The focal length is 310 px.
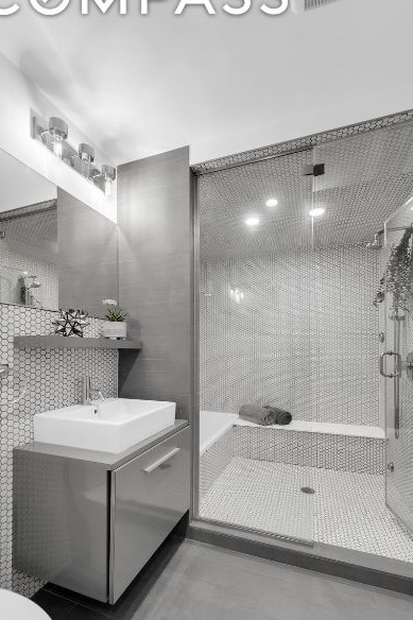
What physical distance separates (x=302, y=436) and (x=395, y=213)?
166 centimetres

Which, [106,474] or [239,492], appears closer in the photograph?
[106,474]

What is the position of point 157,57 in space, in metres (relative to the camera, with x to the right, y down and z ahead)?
(-0.23, -1.17, 1.61)

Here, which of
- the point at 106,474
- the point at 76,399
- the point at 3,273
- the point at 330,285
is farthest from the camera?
the point at 330,285

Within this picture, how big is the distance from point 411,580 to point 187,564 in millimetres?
1155

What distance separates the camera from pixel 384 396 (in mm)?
2167

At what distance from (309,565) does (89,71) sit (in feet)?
9.22

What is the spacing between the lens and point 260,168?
2.09 m

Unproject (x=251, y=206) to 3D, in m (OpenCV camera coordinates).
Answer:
(0.31, -0.68, 2.17)

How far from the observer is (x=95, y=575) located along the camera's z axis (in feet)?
3.66

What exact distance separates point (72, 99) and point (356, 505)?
306 centimetres

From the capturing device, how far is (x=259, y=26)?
1.47 m

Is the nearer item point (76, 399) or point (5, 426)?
point (5, 426)

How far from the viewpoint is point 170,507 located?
1546mm

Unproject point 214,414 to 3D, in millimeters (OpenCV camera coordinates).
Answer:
(62, 762, 2119)

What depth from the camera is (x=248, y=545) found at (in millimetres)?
1647

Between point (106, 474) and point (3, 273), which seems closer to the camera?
point (106, 474)

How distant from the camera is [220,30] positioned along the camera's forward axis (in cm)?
149

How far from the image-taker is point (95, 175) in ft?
6.88

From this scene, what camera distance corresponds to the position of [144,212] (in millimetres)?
2224

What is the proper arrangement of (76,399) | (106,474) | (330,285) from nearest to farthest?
1. (106,474)
2. (76,399)
3. (330,285)

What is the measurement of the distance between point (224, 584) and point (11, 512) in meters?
1.10

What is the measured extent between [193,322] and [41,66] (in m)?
1.48
